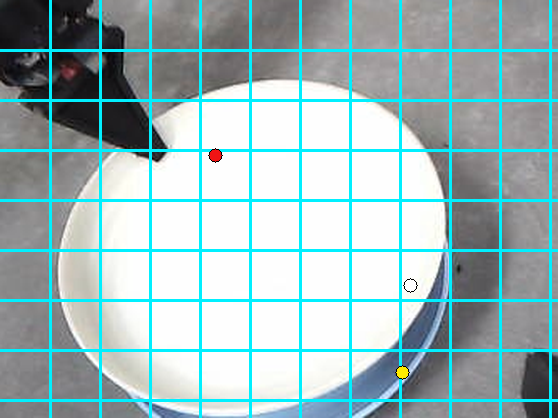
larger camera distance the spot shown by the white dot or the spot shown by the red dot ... the spot shown by the red dot
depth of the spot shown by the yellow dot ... 36 cm
